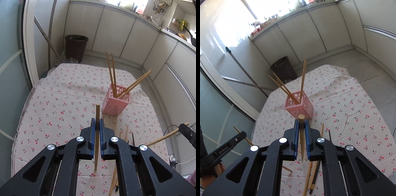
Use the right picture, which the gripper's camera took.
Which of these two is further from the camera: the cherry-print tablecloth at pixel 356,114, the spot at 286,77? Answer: the spot at 286,77
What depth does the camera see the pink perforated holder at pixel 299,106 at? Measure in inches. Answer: approx. 12.3 inches
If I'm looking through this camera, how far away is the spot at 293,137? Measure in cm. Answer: approx. 8.4 centimetres
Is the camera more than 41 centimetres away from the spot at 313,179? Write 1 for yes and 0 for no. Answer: 0
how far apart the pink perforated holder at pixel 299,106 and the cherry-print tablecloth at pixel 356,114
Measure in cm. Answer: approx. 20.6 centimetres
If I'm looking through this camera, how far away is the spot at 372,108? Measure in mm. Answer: approx. 255 millimetres
